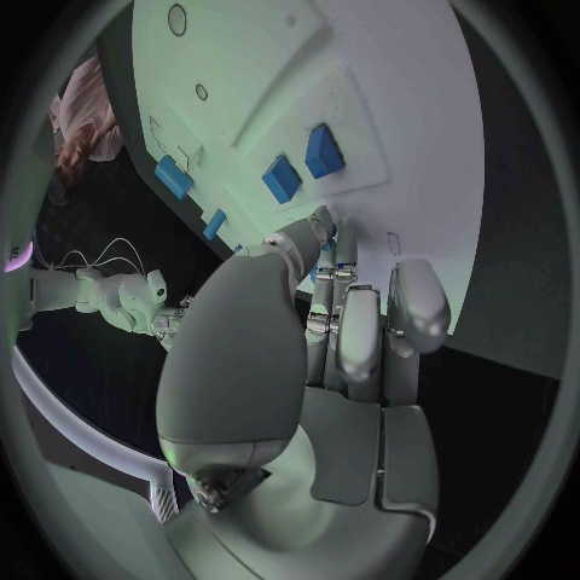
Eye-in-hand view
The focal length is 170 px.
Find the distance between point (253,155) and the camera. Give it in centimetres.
11.0 cm
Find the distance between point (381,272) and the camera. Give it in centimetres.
14.2 cm
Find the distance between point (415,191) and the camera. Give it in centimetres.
7.1 cm
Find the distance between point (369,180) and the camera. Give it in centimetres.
7.9 cm
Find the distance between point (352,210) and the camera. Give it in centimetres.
11.1 cm
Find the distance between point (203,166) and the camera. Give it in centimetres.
16.7 cm
